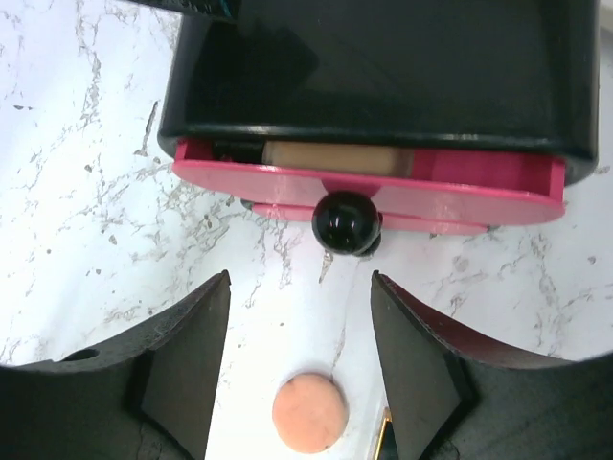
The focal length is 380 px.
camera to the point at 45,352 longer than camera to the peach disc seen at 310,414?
Yes.
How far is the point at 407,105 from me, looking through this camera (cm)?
Roughly 14.6 cm.
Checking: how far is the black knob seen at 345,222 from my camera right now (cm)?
Roughly 16.4 cm.
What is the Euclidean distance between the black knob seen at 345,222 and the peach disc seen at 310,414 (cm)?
Roughly 19.8 cm.
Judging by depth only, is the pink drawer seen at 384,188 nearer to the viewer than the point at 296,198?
Yes.
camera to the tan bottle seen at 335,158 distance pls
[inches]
Roughly 6.3 in.
